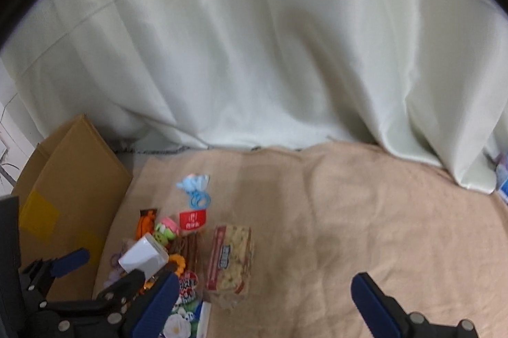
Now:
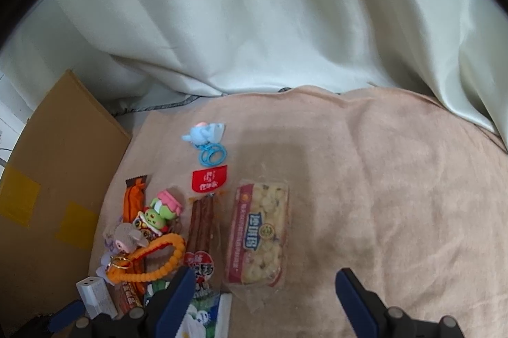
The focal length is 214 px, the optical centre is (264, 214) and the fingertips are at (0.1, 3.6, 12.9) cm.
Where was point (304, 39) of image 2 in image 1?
[274, 100]
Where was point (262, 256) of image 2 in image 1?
[230, 273]
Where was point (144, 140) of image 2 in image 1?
[144, 182]
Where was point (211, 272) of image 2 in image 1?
[196, 284]
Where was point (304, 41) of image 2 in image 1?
[274, 103]
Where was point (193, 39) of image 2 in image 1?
[186, 103]
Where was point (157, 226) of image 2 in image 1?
[163, 243]
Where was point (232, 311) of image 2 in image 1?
[210, 315]
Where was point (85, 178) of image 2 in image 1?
[96, 209]
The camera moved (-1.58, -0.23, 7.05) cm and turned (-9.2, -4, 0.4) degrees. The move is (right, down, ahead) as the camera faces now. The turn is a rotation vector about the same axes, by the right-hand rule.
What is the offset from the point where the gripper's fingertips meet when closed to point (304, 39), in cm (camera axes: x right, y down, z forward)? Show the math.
Match in image 1: (274, 100)
Lens distortion: too large to triangulate
Estimated depth ≈ 19.3 cm
Right of the camera ≈ 5.0 cm
Down from the camera ≈ -21.6 cm
Offset = (right, down, depth) - fingertips = (5.0, -21.6, 19.3) - (0.1, 3.6, 12.9) = (4.9, -25.2, 6.4) cm
Is that point where the fingertips would close? no
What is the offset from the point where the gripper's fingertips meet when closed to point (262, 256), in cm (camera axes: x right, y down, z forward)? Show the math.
Match in image 1: (230, 273)
Lens distortion: too large to triangulate
Estimated depth ≈ 13.0 cm
Right of the camera = (x - centre x) · depth / focal length = (262 - 264) · 13.0 / 214 = -0.1 cm
Down from the camera = (y - centre y) · depth / focal length = (256 - 214) · 13.0 / 214 = 2.6 cm
Offset = (right, down, depth) - fingertips = (-0.1, 2.6, 13.0) - (0.1, 3.6, 12.9) = (-0.2, -1.0, 0.1) cm
Is that point where the fingertips would close? yes
